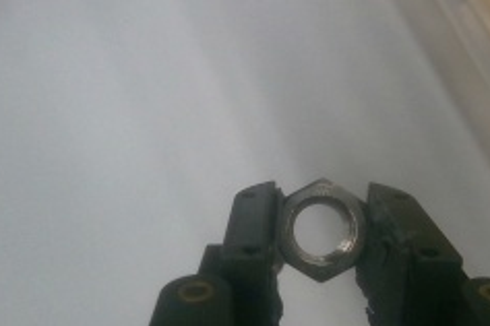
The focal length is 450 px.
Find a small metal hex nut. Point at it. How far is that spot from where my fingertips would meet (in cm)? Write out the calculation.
Where the fingertips would meet: at (311, 223), depth: about 11.2 cm
Small metal hex nut: at (321, 267), depth: about 9.2 cm
Forward = object depth - fingertip depth = 9.2 - 11.2 = -2.0 cm
Right of the fingertips: about 0.0 cm
Down from the fingertips: about 0.8 cm
Distance = sqrt(forward^2 + right^2 + down^2) = sqrt((-2.0)^2 + 0.0^2 + 0.8^2) = 2.2 cm
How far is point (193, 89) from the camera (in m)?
0.238
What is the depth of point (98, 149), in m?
0.235
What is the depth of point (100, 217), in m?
0.230
